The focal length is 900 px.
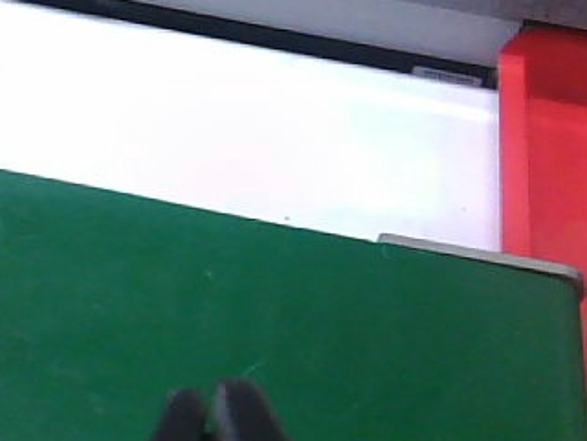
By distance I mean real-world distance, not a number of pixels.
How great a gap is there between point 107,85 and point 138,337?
20.2cm

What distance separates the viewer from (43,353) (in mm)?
301

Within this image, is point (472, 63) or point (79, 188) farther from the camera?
point (472, 63)

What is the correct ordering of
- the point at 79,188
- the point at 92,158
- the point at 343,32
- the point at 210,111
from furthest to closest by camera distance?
1. the point at 343,32
2. the point at 210,111
3. the point at 92,158
4. the point at 79,188

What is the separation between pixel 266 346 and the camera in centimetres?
31.6

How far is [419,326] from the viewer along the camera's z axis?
12.95 inches

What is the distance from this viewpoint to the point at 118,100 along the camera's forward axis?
1.529 ft

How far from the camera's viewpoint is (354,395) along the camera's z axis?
0.31m

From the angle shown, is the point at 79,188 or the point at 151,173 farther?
the point at 151,173

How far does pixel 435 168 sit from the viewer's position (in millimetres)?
468

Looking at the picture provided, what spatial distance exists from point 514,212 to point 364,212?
71 millimetres

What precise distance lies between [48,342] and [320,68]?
25.5 centimetres

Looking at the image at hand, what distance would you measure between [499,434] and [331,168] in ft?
0.61

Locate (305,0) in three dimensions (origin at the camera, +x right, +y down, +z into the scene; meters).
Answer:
(0.006, -0.119, 0.489)

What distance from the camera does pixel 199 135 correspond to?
1.508 feet

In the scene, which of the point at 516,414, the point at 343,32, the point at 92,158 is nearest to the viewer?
the point at 516,414

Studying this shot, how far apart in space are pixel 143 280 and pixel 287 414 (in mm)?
71

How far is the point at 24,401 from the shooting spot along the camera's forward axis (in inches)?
11.42

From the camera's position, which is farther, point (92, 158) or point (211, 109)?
point (211, 109)

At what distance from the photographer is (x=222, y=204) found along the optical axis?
435mm

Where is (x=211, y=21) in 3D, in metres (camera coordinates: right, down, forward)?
(-0.047, -0.114, 0.512)

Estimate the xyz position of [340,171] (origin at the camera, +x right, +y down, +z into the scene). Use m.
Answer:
(0.024, -0.025, 0.459)

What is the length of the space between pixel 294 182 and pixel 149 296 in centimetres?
14.7
